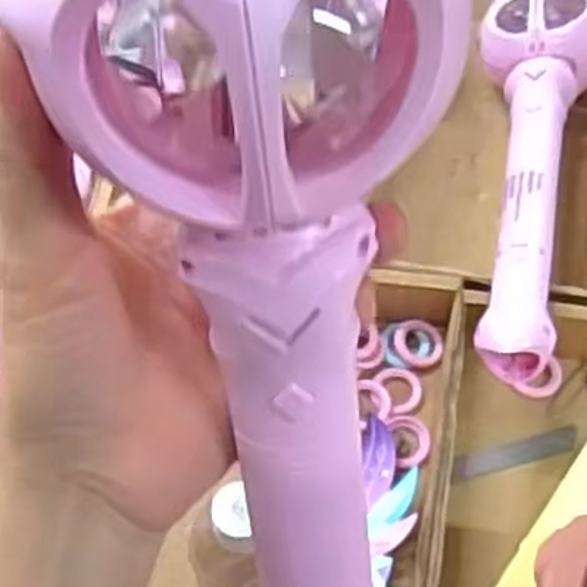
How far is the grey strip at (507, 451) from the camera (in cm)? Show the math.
Edges: (453, 470), (577, 437)
Real size ≈ 8.9 cm
Size in the image = √((577 − 453)² + (470 − 437)²) = 128 px
Focal length ≈ 1020 px
Distance from the camera = focal length × real size / size in the image = 1020 × 8.9 / 128 = 70.9 cm
